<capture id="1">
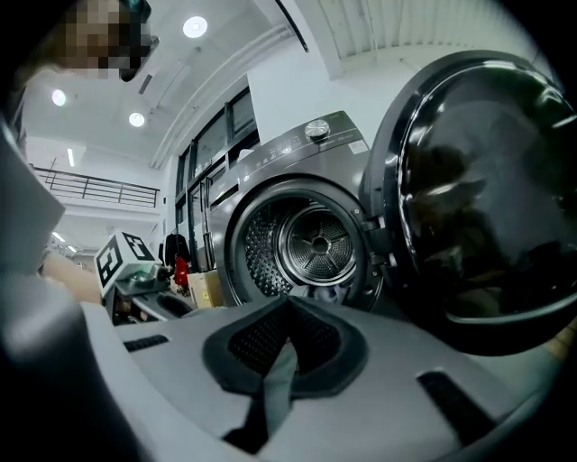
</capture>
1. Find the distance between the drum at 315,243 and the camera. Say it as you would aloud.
seventy-nine centimetres
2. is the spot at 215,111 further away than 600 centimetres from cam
no
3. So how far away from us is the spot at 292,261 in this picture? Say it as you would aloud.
eighty-four centimetres
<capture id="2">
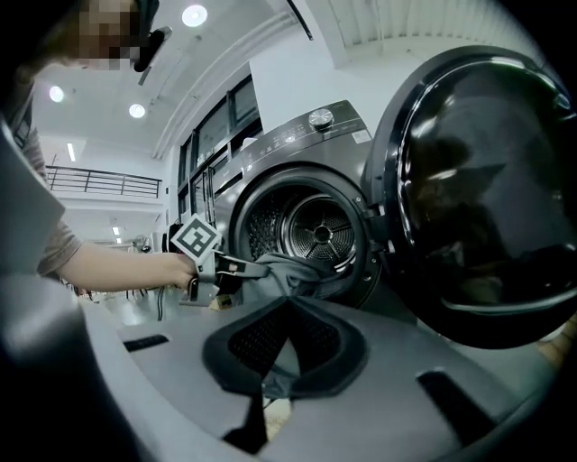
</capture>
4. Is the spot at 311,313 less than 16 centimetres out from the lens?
yes
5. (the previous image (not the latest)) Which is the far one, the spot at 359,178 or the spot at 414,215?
the spot at 359,178
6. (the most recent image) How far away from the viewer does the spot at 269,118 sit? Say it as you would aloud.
one hundred forty-six centimetres
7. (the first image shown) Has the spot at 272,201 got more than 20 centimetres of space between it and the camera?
yes
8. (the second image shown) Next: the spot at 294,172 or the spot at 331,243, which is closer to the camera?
the spot at 294,172
